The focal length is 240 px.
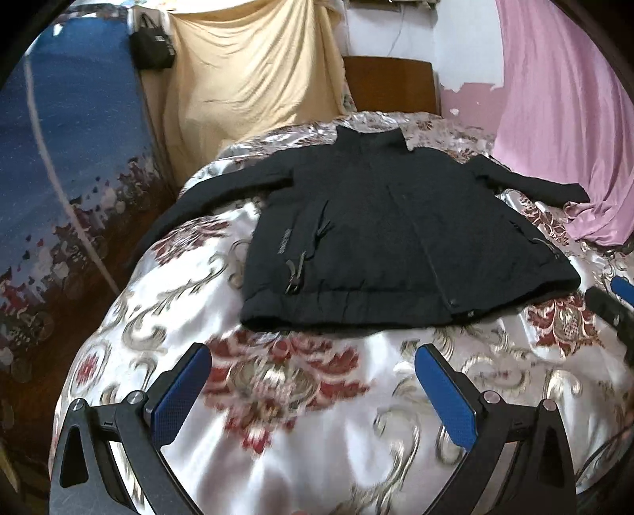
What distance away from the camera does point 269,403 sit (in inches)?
7.09

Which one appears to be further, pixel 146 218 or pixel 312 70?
pixel 312 70

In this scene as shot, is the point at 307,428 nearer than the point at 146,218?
Yes

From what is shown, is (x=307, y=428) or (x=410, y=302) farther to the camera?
(x=410, y=302)

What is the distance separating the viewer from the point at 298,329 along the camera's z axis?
246mm

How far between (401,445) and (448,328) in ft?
0.456

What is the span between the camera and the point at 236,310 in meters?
0.258

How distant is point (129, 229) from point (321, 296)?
1.008 m

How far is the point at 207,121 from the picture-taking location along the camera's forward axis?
3.458ft

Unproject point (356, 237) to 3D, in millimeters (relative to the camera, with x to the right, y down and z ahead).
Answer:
(59, -51, 325)

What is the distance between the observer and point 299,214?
1.298 ft

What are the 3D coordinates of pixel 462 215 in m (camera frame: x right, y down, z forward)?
(0.253, -0.101, 0.350)

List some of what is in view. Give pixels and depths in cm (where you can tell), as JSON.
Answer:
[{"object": "wooden headboard", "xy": [392, 85], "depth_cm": 132.6}, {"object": "blue patterned wardrobe", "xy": [67, 178]}, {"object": "bed", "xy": [317, 436], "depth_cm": 16.0}, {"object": "black bag", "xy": [153, 48]}, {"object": "pink curtain", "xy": [563, 119]}, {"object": "black jacket", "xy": [396, 246], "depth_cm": 30.5}]

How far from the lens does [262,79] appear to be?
106.9 centimetres

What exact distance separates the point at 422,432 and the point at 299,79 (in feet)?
5.248

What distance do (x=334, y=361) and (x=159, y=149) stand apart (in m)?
1.518

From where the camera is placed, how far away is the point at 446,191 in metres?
0.418

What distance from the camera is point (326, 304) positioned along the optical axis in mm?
241
